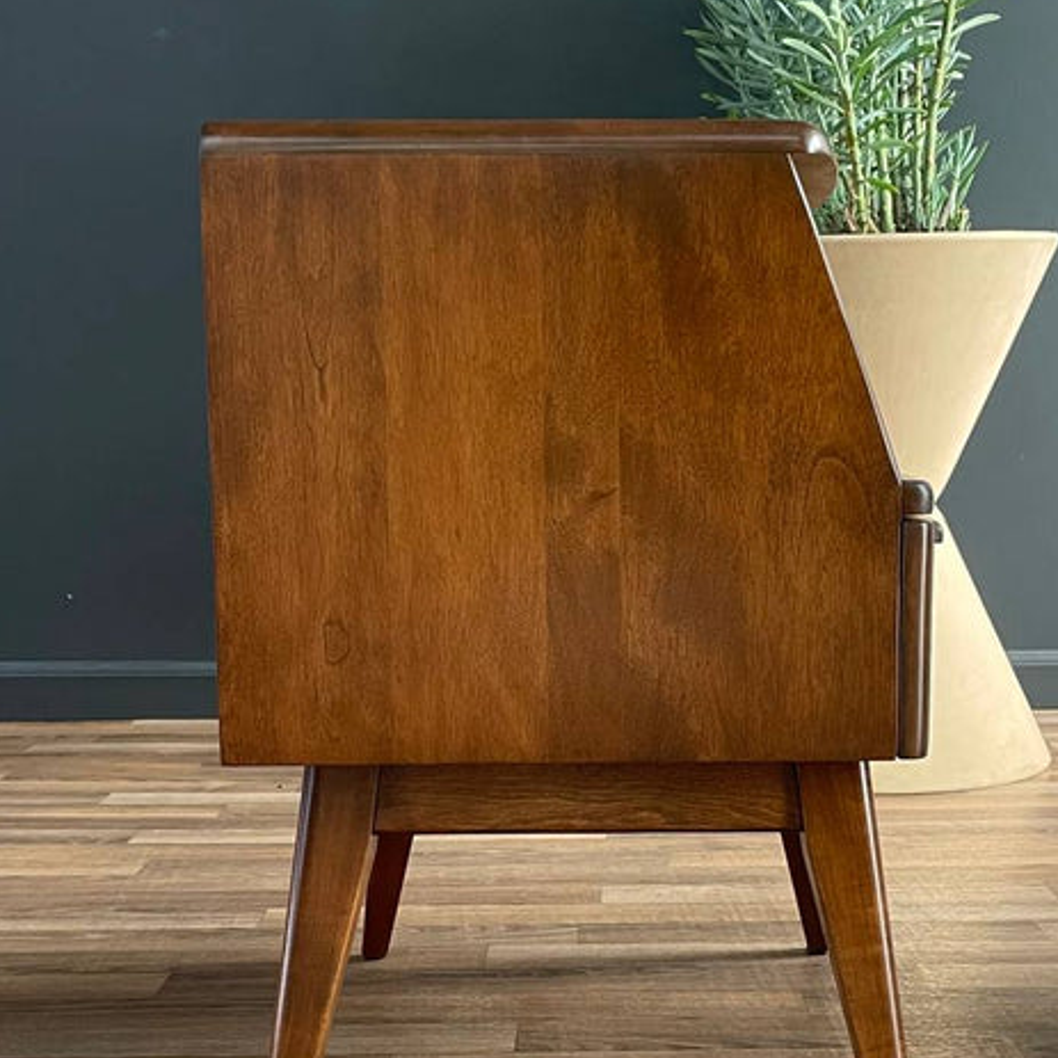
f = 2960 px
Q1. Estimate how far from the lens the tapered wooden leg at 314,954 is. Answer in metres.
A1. 1.94 metres.

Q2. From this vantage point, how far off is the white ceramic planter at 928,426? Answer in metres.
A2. 3.05 metres.

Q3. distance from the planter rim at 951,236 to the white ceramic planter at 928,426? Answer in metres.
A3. 0.21 metres.

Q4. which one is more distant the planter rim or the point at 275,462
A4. The planter rim.

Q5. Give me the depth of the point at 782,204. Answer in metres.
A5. 1.85 metres.

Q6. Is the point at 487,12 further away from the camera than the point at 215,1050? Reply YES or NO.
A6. YES.

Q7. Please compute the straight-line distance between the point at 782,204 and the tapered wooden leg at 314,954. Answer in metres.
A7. 0.57 metres.

